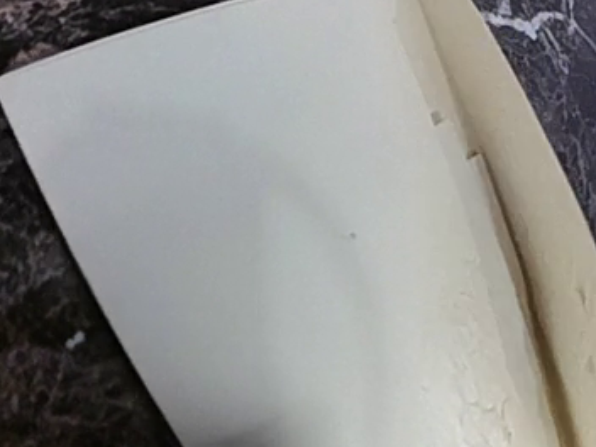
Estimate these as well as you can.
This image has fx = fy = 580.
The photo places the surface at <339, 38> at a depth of 12.6 centimetres.
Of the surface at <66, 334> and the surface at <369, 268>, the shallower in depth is the surface at <66, 334>.
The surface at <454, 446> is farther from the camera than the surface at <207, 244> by 3.4 centimetres.
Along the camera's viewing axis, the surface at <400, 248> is 12.9 centimetres out.
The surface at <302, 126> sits 11.6 centimetres from the camera.
